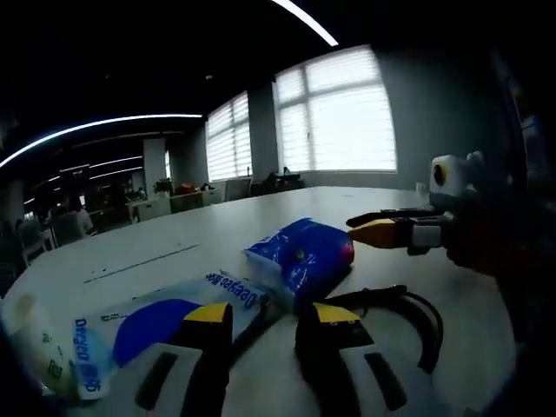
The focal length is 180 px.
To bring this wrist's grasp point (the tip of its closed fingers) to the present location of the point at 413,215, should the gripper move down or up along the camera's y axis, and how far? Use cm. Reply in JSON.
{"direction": "up", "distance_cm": 5.5}

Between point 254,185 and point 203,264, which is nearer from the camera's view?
point 203,264

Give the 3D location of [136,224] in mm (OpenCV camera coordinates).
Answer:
(-664, 23, 698)

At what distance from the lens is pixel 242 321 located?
0.14m

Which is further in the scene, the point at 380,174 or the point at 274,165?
the point at 274,165

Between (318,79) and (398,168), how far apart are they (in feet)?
5.30

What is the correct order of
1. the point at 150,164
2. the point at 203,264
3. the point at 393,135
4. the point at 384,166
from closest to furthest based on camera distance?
1. the point at 203,264
2. the point at 393,135
3. the point at 384,166
4. the point at 150,164

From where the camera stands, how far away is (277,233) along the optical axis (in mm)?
232

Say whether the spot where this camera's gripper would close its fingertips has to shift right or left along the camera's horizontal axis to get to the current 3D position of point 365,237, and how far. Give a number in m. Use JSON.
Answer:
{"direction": "right", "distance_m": 0.093}

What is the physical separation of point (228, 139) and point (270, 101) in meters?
1.35

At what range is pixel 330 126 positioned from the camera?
2093mm

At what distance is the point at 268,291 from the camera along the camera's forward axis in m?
0.17

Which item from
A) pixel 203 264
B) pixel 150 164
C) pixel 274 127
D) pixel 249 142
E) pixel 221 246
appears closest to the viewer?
pixel 203 264

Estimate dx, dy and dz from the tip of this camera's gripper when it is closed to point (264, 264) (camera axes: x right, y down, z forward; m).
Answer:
(-0.010, -0.003, 0.068)

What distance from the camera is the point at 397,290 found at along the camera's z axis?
0.16 meters

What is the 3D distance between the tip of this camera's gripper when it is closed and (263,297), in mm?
45

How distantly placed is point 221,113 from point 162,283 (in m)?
4.20

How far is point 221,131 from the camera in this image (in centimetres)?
359.9

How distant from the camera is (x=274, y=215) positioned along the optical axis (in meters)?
0.65

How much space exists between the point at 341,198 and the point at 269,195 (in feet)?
1.71

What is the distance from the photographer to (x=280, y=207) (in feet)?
2.62

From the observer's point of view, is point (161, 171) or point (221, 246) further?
point (161, 171)

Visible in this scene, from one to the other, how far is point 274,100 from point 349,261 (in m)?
2.98

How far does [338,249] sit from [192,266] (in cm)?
23.5

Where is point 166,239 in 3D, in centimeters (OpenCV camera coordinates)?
(-30.3, 5.4, 44.4)

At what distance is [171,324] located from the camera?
129 mm

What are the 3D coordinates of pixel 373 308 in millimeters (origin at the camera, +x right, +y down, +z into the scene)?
(101, 92, 156)
